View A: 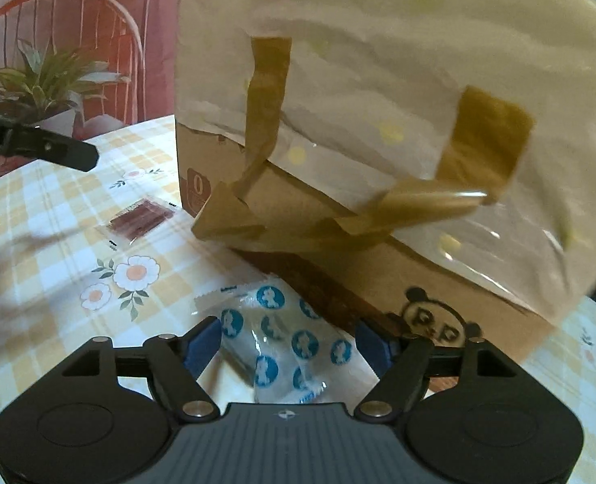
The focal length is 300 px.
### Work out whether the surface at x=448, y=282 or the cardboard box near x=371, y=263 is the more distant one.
The cardboard box near x=371, y=263

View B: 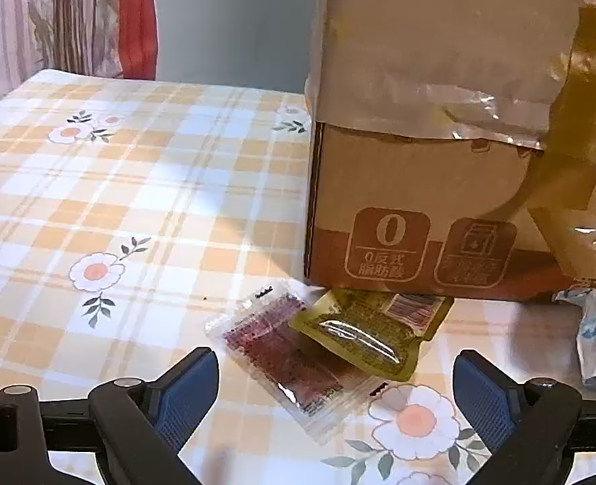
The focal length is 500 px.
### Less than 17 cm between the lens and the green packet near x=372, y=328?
No

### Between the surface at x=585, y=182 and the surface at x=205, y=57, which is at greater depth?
The surface at x=205, y=57

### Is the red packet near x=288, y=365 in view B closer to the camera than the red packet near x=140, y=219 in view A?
Yes

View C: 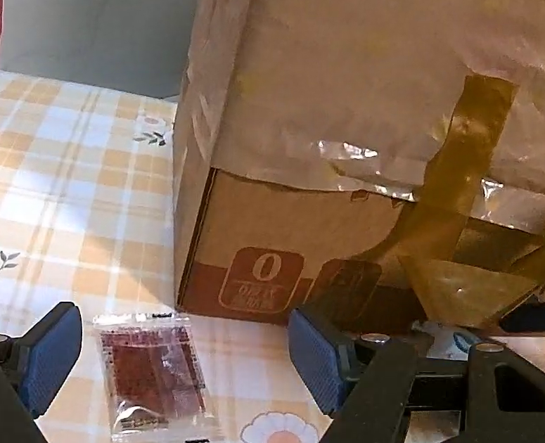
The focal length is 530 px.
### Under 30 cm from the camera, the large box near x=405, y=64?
Yes

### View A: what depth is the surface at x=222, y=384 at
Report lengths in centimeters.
~15.4 cm

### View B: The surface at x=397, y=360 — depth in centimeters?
~20.9 cm

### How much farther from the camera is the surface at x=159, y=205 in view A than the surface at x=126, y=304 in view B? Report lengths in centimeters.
4.0 cm

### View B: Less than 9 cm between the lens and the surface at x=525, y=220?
No

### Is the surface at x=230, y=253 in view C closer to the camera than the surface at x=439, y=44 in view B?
No

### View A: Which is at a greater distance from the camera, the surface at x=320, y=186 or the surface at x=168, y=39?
The surface at x=168, y=39

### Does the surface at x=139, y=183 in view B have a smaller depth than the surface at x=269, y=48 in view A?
No

